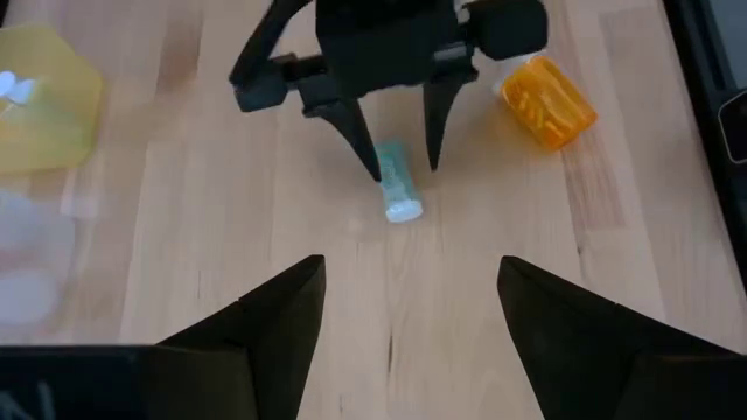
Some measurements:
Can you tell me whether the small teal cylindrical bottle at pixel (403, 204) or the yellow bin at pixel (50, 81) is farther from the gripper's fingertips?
The yellow bin.
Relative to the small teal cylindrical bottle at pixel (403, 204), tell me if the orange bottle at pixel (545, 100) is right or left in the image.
Right.
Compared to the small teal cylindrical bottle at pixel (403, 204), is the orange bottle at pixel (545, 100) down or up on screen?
Up.
